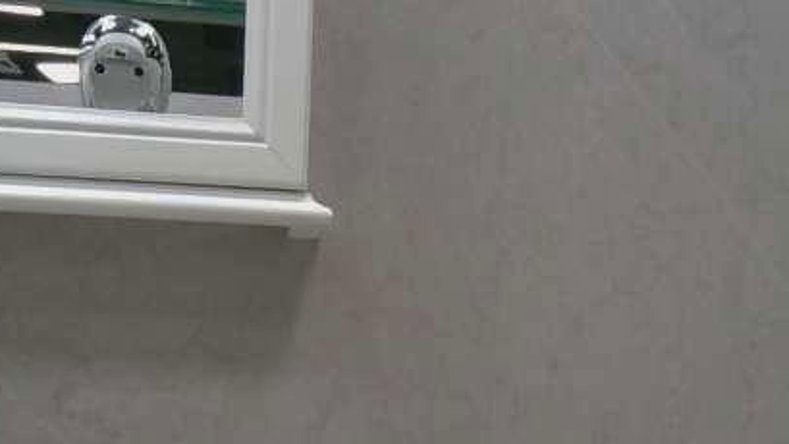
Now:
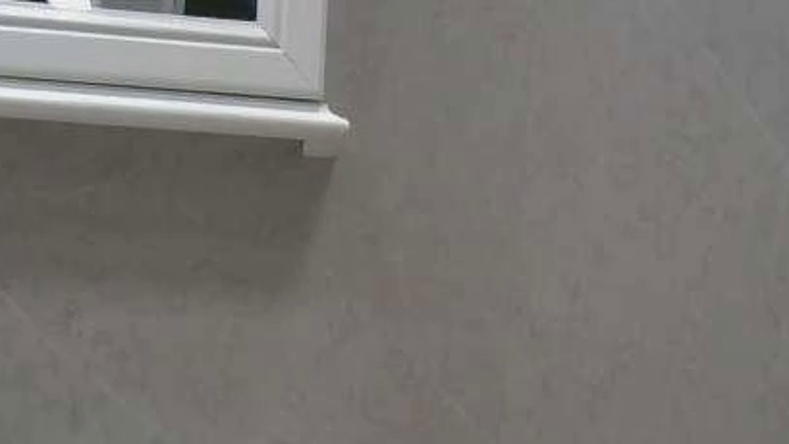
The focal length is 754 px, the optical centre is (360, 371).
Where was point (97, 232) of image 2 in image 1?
[88, 315]
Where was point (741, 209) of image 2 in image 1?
[711, 279]
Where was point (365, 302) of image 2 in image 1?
[351, 377]
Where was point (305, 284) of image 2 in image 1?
[292, 361]
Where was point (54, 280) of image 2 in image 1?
[47, 362]
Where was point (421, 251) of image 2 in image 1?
[404, 327]
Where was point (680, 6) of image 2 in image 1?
[643, 91]
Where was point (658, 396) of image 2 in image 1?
out of view
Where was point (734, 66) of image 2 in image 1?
[697, 146]
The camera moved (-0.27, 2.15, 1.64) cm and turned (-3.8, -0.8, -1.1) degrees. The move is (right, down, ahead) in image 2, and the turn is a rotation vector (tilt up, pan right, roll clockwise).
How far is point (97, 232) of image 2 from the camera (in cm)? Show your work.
In image 1: (88, 315)
Lens distortion: small
With the camera's turn undone = (88, 315) rotated by (3.8, 0.8, 1.1) degrees = (99, 260)
Disparity in y = 260 − 232 = 28 px
Pixels from centre = 260 − 371 = -111 px
Depth = (focal length × move down − pixels from centre × move ahead) ÷ disparity = (754 × 2.15 − (-111) × 1.64) ÷ 28 = (1621.1 − (-182.04)) ÷ 28 = 1803.14 ÷ 28 = 64.4 cm
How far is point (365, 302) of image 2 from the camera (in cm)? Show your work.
In image 1: (351, 377)
Lens distortion: small
With the camera's turn undone = (351, 377) rotated by (3.8, 0.8, 1.1) degrees = (362, 327)
Disparity in y = 327 − 302 = 25 px
Pixels from centre = 327 − 371 = -44 px
Depth = (focal length × move down − pixels from centre × move ahead) ÷ disparity = (754 × 2.15 − (-44) × 1.64) ÷ 25 = (1621.1 − (-72.16)) ÷ 25 = 1693.26 ÷ 25 = 67.7 cm
